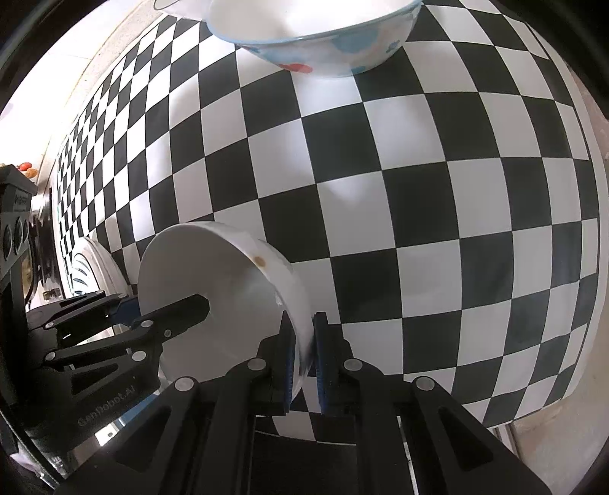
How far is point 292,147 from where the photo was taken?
161 mm

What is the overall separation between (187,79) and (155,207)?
14.6cm

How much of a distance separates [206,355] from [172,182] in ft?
0.548

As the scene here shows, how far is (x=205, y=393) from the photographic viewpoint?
0.217 ft

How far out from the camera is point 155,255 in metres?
0.142

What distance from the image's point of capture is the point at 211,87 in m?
0.165

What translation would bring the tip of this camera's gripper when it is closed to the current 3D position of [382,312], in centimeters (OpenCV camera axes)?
(5.9, 0.6, 3.9)

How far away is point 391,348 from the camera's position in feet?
0.569

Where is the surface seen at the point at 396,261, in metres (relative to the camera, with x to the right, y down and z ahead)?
(0.066, 0.003, 0.157)

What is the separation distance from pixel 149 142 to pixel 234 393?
0.272 meters

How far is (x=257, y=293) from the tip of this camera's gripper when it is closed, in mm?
50

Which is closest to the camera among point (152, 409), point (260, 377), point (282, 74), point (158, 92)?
point (152, 409)

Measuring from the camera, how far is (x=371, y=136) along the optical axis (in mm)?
142

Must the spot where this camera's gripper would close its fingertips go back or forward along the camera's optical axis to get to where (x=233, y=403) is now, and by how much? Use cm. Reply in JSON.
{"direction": "back", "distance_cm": 7.3}

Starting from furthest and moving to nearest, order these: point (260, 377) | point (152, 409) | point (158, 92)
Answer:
point (158, 92) → point (260, 377) → point (152, 409)

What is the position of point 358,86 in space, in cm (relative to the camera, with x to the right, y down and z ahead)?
(4.0, -12.4, 13.4)

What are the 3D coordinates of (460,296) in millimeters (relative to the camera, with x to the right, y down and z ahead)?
(118, 30, 147)

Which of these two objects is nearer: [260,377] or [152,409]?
[152,409]

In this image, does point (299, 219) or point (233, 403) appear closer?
point (233, 403)

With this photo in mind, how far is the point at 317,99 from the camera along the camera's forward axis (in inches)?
5.71

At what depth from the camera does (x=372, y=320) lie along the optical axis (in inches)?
6.79

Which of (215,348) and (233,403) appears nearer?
(233,403)

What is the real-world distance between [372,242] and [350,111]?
0.314ft

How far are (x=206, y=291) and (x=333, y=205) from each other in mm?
114

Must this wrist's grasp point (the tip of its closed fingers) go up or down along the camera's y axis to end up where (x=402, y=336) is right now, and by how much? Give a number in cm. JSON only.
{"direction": "down", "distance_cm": 2.7}

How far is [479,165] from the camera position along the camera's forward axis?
122 millimetres

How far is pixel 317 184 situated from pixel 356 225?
41 mm
